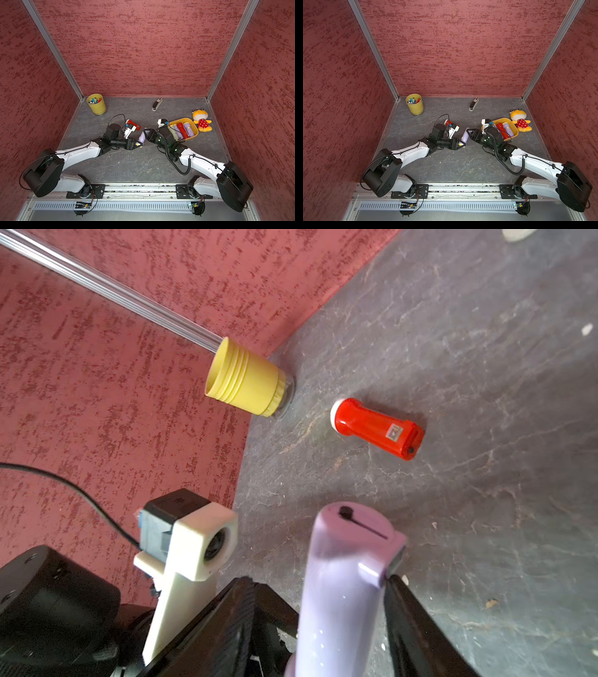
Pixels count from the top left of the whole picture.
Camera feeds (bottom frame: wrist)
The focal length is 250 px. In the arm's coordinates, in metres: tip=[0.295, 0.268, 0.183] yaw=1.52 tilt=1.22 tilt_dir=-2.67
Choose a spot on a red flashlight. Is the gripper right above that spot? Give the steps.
Red flashlight: pixel (377, 428)
Where the gripper would land: (504, 592)
Gap right in the image ≈ -0.066 m
Gap up in the image ≈ 0.152 m
Image right, in the arm's axes = (cos(yaw), sin(yaw)) = (cos(1.52), sin(1.52)) = (0.051, 0.999)
Image up, in the arm's axes = (-sin(yaw), cos(yaw)) = (-0.999, 0.051)
Move = gap right × image right + gap up × image up = -0.066 × (0.051, 0.999) + 0.152 × (-0.999, 0.051) = (-0.155, -0.058) m
Goal = tip + move = (0.295, 0.268) + (-0.155, -0.058) = (0.140, 0.210) m
Distance to move = √((-0.155)² + (-0.058)²) = 0.165 m
Lined up (within 0.02 m)? 0.165 ≥ 0.02, so no
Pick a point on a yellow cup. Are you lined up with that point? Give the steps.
Yellow cup: pixel (246, 388)
Where the gripper would land: (504, 592)
Gap right in the image ≈ -0.297 m
Gap up in the image ≈ 0.319 m
Image right, in the arm's axes = (cos(yaw), sin(yaw)) = (cos(1.52), sin(1.52)) = (0.051, 0.999)
Image up, in the arm's axes = (-sin(yaw), cos(yaw)) = (-0.999, 0.051)
Move = gap right × image right + gap up × image up = -0.297 × (0.051, 0.999) + 0.319 × (-0.999, 0.051) = (-0.334, -0.280) m
Goal = tip + move = (0.295, 0.268) + (-0.334, -0.280) = (-0.039, -0.012) m
Distance to move = √((-0.334)² + (-0.280)²) = 0.436 m
Lined up (within 0.02 m)? 0.436 ≥ 0.02, so no
